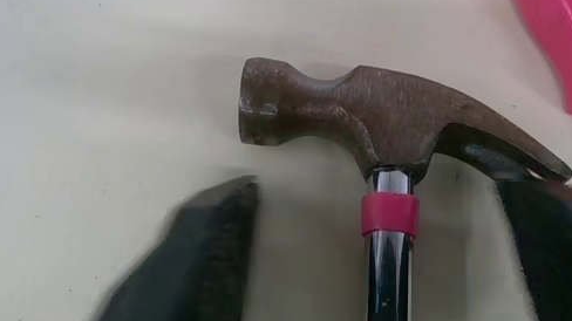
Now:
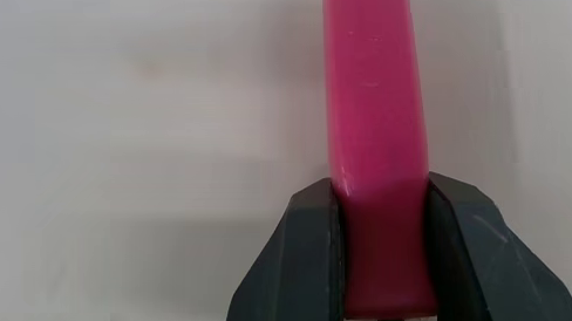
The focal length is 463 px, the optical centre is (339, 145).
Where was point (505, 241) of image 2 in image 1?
on the gripper
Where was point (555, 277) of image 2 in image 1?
on the gripper
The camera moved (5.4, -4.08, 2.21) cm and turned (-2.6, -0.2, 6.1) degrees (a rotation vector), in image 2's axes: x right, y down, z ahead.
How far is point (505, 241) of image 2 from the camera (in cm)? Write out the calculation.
Match in image 1: it moves with the camera, so can't triangulate
Depth by eye ≈ 6.8 cm
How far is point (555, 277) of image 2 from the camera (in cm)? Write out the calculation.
Match in image 1: it moves with the camera, so can't triangulate
Depth by eye ≈ 6.4 cm
